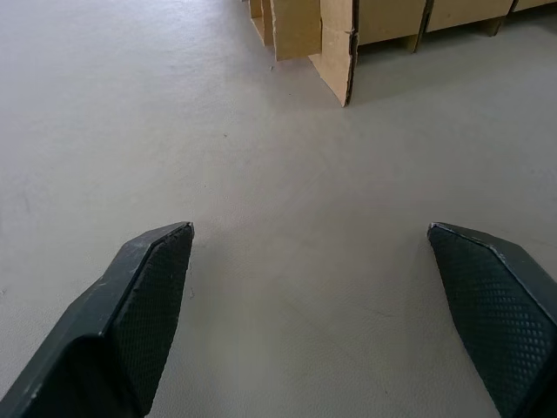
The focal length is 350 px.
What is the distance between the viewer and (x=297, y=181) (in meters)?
0.12

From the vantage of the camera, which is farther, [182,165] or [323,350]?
[182,165]

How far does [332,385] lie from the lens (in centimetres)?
8.2

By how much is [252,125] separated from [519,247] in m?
0.10

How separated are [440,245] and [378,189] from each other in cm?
3.2

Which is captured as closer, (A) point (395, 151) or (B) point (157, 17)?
(A) point (395, 151)

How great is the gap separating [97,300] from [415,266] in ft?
0.27

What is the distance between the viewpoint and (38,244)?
0.365 ft

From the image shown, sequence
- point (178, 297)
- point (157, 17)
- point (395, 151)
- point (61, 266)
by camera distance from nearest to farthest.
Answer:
point (178, 297)
point (61, 266)
point (395, 151)
point (157, 17)

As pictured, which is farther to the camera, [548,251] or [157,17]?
[157,17]

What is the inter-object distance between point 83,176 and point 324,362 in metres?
0.11

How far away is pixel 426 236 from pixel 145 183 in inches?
3.83

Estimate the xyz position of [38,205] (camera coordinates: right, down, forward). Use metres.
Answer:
(-0.086, -0.002, 0.121)

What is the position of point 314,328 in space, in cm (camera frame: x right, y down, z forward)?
(0.9, 3.1, 9.0)

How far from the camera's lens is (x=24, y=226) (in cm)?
11.6

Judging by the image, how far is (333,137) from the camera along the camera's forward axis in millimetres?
133

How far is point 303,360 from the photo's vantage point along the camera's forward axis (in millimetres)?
85

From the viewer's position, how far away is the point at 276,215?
0.11 metres

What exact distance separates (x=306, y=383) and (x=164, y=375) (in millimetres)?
35

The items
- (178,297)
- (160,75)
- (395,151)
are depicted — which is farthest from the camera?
(160,75)

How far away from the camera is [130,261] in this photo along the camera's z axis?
0.229 ft

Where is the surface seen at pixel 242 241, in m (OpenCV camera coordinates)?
(-0.012, 0.010, 0.107)

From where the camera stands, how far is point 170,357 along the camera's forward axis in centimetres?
8.7
